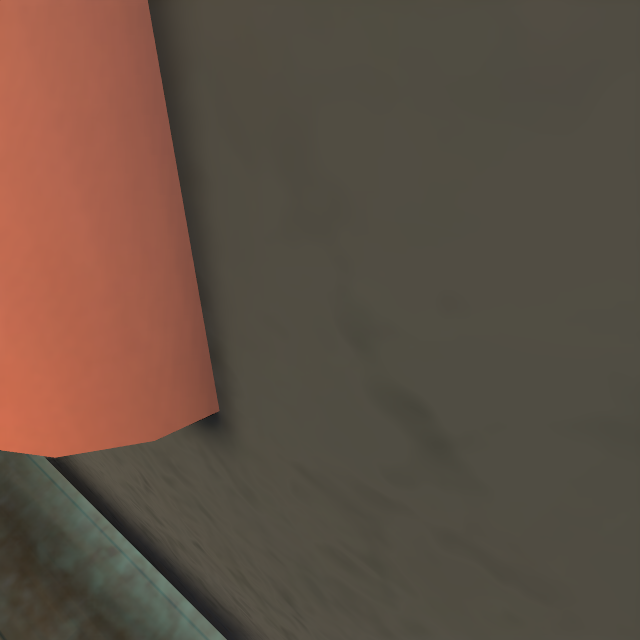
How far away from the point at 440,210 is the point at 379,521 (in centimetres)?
13.7

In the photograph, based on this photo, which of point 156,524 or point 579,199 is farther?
point 156,524

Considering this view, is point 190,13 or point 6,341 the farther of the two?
point 6,341

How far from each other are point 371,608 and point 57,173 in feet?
0.801

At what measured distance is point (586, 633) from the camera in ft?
0.469

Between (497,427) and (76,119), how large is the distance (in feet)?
0.439

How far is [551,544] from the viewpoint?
131mm

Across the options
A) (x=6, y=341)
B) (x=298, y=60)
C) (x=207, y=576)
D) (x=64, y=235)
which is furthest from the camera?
(x=207, y=576)

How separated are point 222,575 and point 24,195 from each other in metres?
0.416

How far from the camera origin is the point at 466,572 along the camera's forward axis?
0.167 m

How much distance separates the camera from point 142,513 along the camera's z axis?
531 millimetres

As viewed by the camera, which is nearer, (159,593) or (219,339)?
(219,339)

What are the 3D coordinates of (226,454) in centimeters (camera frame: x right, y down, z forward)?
(-5.1, 7.3, 25.4)

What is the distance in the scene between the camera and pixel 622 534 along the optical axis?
113 mm

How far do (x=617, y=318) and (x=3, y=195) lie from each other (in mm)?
149

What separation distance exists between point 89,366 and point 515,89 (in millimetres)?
163

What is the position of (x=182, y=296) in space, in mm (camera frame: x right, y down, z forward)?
(-51, -9, 174)

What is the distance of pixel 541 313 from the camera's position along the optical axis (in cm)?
9.5

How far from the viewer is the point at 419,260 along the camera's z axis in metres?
0.106

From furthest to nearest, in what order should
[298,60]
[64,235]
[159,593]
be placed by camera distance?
[159,593]
[64,235]
[298,60]

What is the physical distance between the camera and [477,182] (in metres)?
0.088

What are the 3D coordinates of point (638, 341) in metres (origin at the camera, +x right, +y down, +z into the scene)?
(0.058, 0.004, 0.086)

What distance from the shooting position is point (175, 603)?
0.978 m
